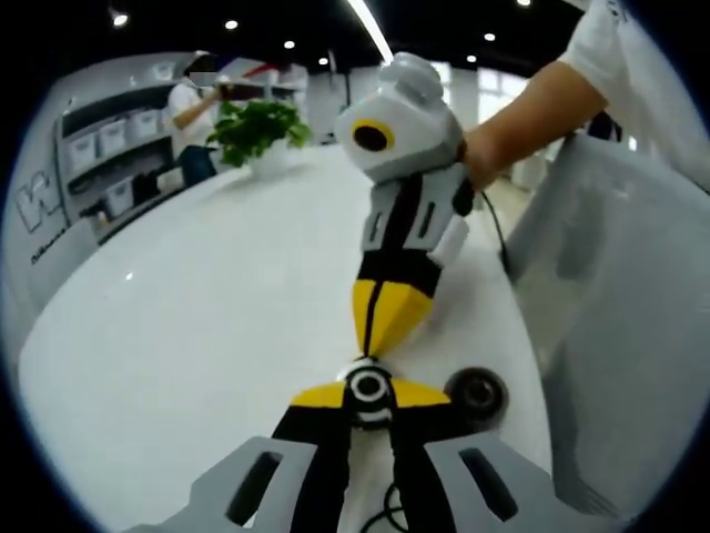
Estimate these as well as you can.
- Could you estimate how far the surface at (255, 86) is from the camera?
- 214.4 cm
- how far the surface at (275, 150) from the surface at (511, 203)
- 321.2 cm
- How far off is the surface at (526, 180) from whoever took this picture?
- 331.8 cm
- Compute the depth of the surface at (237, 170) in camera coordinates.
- 107.2 cm
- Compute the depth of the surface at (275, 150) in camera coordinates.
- 65.9 cm
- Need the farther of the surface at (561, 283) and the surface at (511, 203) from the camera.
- The surface at (511, 203)
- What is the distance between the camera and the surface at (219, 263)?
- 27.9 cm
